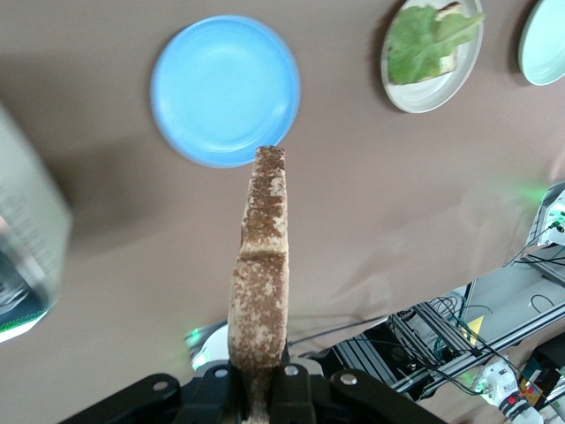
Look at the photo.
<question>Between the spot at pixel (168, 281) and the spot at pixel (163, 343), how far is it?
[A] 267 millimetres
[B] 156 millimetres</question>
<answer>B</answer>
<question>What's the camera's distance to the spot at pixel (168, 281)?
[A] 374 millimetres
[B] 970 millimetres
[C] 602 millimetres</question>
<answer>C</answer>
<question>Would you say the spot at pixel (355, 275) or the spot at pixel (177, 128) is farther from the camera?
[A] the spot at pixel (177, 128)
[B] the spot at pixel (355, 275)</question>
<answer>B</answer>
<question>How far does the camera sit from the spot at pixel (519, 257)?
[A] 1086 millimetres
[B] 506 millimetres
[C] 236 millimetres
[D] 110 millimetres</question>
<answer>A</answer>
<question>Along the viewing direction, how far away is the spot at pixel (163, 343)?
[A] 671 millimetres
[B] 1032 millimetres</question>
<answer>A</answer>
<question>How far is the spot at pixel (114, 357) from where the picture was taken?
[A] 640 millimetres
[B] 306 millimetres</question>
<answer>A</answer>
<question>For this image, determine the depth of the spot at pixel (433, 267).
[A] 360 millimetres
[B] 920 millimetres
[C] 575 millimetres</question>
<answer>B</answer>
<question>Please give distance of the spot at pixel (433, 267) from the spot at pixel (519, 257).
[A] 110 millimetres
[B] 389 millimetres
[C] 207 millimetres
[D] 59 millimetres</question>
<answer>B</answer>
